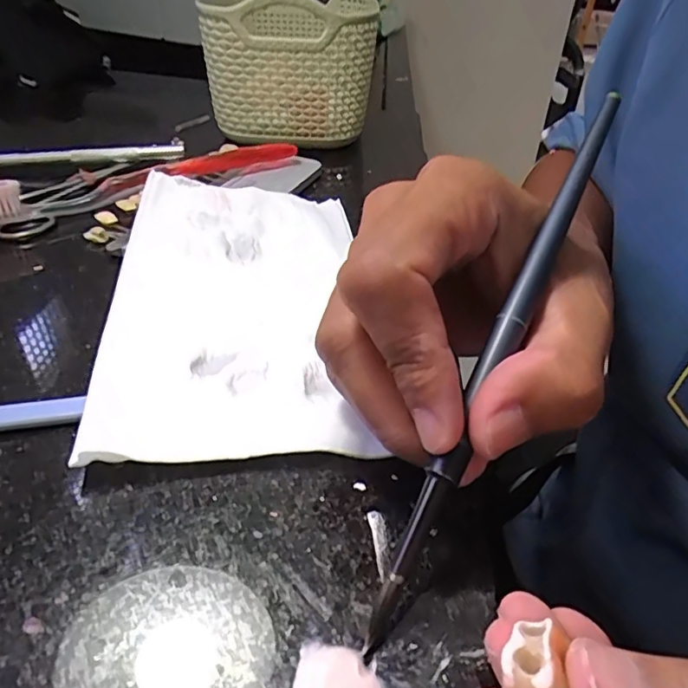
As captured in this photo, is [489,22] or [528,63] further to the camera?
[528,63]

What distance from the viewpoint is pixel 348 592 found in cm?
13.5

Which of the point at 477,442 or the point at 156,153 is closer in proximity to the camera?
the point at 477,442

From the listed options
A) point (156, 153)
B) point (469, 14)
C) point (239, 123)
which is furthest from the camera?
point (469, 14)

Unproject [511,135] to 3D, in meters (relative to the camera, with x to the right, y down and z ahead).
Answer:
(0.359, -0.446, 1.183)

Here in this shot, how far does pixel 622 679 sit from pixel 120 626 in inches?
4.10

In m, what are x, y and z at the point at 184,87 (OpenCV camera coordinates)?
(-0.175, -0.282, 0.609)

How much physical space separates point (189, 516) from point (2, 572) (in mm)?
45

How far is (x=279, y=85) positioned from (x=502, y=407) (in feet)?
0.979

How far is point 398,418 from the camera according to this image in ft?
0.459

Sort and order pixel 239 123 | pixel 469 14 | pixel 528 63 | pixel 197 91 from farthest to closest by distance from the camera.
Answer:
pixel 528 63 > pixel 469 14 > pixel 197 91 > pixel 239 123

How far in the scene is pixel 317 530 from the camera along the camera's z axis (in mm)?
148

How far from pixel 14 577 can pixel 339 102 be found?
32.2 centimetres

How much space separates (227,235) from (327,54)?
157 millimetres

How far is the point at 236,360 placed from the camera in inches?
7.73

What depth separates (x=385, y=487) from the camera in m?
0.161

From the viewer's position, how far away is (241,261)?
25.3cm

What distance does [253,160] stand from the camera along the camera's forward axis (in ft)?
1.077

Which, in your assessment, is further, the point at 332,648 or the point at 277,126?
the point at 277,126

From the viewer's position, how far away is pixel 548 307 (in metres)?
0.150

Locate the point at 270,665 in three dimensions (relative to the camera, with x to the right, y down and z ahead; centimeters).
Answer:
(-1.6, 7.0, 12.1)

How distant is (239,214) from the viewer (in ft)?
0.917

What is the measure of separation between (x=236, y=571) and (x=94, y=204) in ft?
0.734
